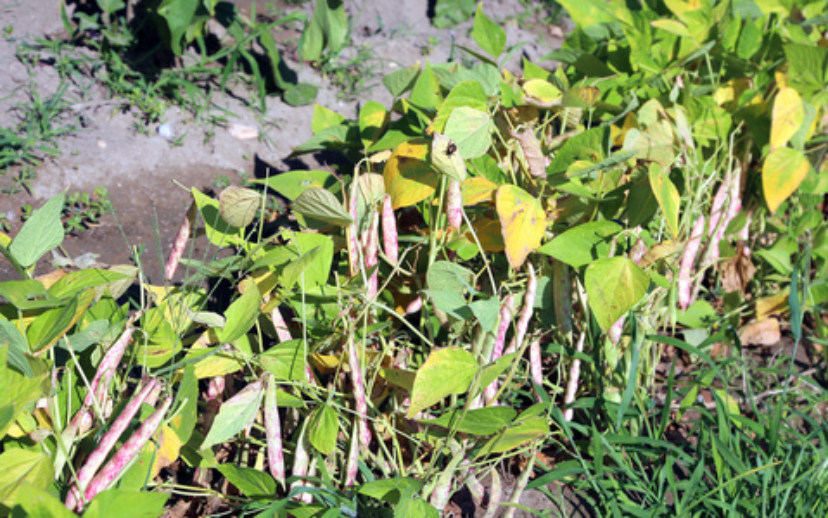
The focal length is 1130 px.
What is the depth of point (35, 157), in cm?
139.8
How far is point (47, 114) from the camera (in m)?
1.429
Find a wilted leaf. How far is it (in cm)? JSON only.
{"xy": [519, 223], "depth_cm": 112.6}
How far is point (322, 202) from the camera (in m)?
1.052
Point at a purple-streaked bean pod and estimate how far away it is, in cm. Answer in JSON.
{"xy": [108, 444], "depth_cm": 94.2}
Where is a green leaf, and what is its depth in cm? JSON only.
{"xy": [476, 420], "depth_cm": 106.5}
